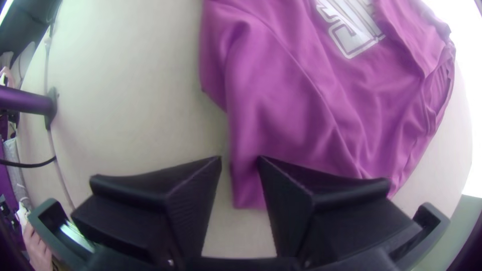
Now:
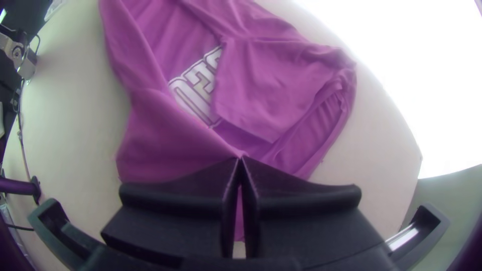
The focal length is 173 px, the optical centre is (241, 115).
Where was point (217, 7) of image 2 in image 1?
out of view
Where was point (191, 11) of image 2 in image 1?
out of view
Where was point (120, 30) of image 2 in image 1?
out of view
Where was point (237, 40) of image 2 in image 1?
out of view
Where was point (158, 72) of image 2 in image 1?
out of view
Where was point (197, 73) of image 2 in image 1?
out of view
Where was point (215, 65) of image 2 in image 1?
out of view
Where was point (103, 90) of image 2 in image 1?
out of view
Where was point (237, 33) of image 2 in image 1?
out of view
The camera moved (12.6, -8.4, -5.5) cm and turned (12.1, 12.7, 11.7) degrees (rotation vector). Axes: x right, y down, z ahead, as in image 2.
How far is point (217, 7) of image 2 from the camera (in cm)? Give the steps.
In image 1: out of view, so can't triangulate
Depth ≈ 27.4 cm
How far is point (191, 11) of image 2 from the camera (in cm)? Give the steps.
In image 1: out of view, so can't triangulate
Depth ≈ 27.1 cm
